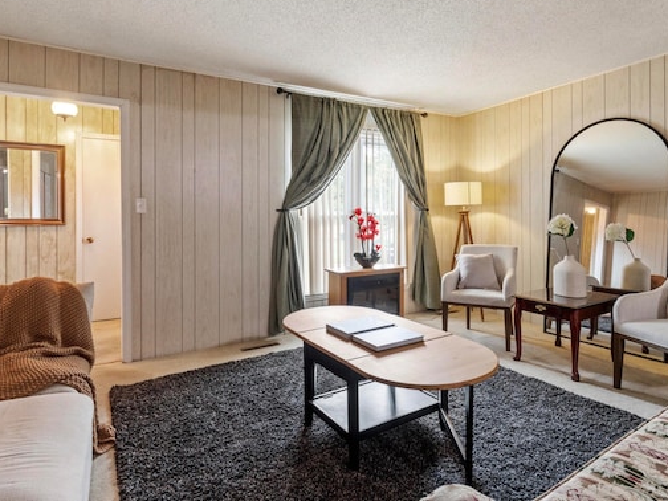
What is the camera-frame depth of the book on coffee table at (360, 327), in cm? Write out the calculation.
Edge pixels: (328, 333), (391, 321)
True size across the line of sight ~ 33.9 cm
Size in pixels = sqrt((391 - 328)**2 + (333 - 321)**2) = 64 px
Focal length ~ 430 px
Depth = focal length * true size / size in pixels = 430 * 33.9 / 64 = 227.8 cm
